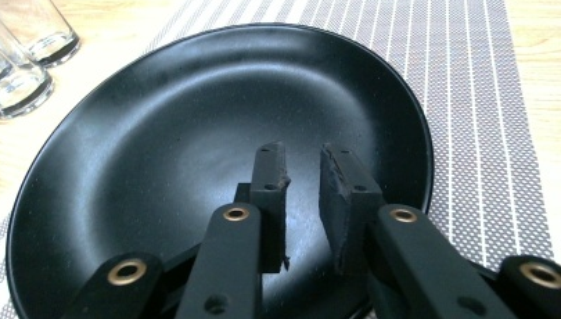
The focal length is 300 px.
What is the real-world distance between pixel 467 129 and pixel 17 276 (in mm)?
231

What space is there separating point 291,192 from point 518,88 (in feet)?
0.48

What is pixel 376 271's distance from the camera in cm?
7.3

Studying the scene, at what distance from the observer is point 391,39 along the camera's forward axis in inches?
8.65

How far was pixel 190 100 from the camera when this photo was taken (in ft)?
0.67

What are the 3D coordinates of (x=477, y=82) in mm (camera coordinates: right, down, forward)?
(120, -47, 183)

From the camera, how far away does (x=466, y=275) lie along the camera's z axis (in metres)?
0.05

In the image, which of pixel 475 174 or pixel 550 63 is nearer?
pixel 475 174

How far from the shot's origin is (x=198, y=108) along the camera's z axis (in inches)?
7.85

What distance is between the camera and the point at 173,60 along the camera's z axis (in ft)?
0.70

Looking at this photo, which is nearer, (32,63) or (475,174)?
(475,174)

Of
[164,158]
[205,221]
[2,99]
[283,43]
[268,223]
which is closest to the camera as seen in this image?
[268,223]

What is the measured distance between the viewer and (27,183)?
161mm

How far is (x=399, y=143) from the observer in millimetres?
142

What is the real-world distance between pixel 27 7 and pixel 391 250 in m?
0.34

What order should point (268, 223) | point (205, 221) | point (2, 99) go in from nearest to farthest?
point (268, 223), point (205, 221), point (2, 99)

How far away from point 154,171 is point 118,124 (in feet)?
0.17

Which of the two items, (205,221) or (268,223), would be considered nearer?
(268,223)

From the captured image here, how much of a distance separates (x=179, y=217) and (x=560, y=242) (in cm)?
17.3

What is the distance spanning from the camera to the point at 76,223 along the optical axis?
6.25 inches

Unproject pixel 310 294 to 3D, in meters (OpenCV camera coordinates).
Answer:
(0.011, 0.050, 0.112)

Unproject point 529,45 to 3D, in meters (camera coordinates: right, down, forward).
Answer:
(0.161, -0.074, 0.193)

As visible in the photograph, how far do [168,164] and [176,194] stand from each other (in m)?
0.02
